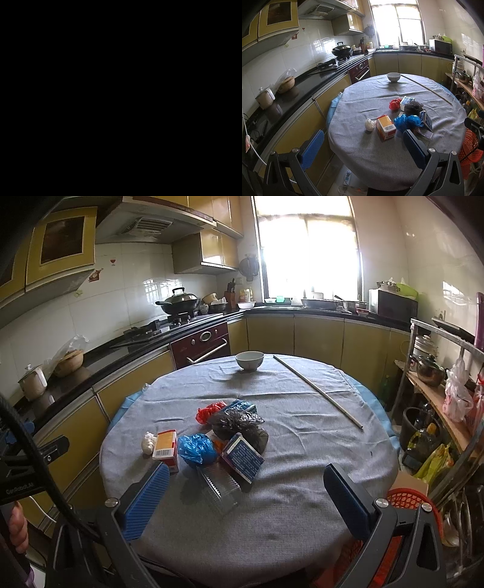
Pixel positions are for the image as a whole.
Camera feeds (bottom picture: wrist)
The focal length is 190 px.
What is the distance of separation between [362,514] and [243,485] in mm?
259

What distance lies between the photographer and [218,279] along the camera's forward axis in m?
1.82

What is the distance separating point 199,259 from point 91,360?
114.2 cm

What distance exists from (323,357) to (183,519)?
1546 mm

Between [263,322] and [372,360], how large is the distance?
1.01 meters

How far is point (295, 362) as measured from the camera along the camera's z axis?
0.77 metres

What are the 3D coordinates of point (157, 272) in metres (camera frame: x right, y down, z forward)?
(-0.720, -1.132, 1.100)

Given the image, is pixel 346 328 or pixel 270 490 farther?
pixel 346 328

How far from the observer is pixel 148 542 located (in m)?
0.22

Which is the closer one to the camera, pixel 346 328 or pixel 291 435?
pixel 291 435

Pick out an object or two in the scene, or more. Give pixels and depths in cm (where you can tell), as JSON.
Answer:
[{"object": "orange carton", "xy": [166, 446], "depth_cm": 34.5}, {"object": "shelf rack", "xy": [439, 383]}, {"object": "clear ribbed plastic tray", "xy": [219, 487]}]

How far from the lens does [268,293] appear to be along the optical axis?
6.121 ft

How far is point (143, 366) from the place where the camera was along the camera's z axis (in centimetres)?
67.7

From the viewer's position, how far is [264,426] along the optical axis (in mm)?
447

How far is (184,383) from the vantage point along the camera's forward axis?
69.1 cm

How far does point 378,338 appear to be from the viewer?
3.780 feet

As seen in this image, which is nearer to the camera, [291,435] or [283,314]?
[291,435]

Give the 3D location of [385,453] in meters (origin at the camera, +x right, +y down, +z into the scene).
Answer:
(0.298, 0.095, 0.304)
